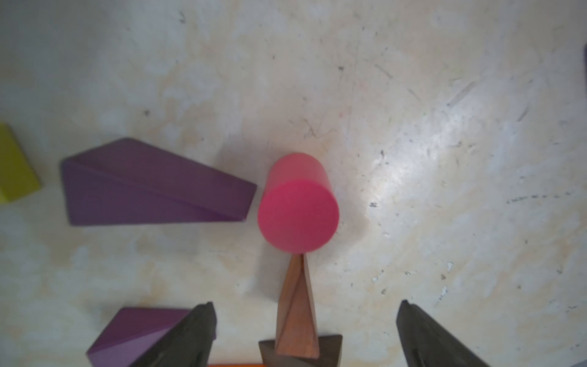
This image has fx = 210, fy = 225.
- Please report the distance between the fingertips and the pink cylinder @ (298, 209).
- 51 millimetres.
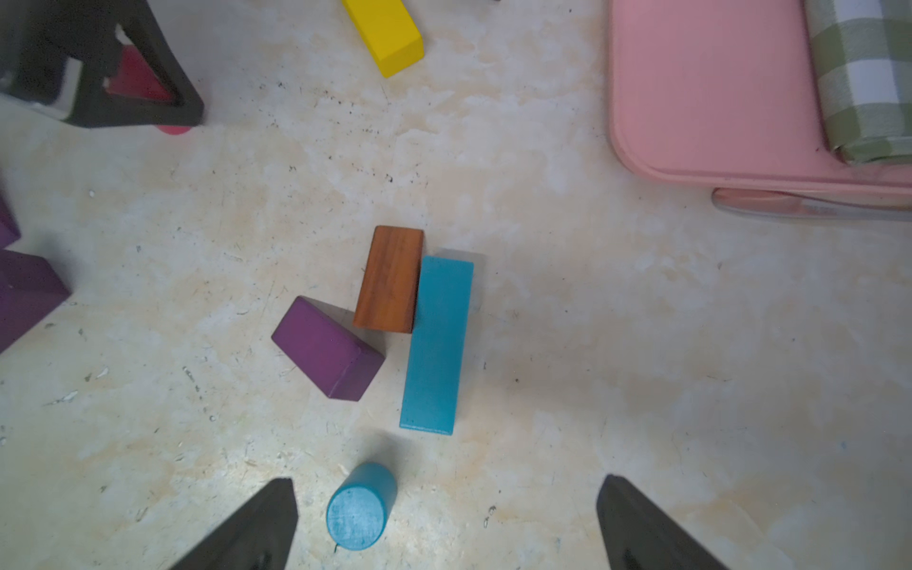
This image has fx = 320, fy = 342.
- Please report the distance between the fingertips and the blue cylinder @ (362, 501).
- 80 millimetres.
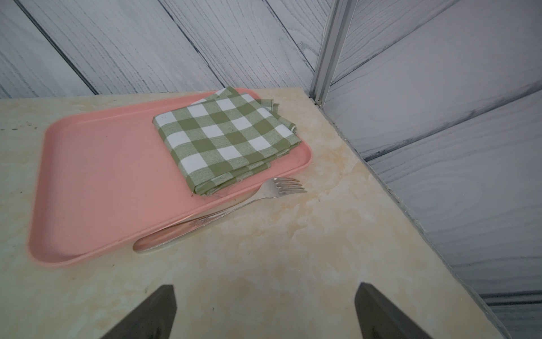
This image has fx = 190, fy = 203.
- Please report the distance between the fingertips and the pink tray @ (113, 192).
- 205 millimetres.
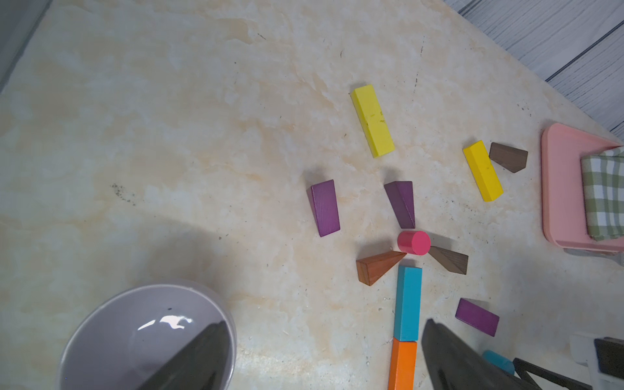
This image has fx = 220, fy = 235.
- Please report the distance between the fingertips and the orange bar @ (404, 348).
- 250 millimetres.
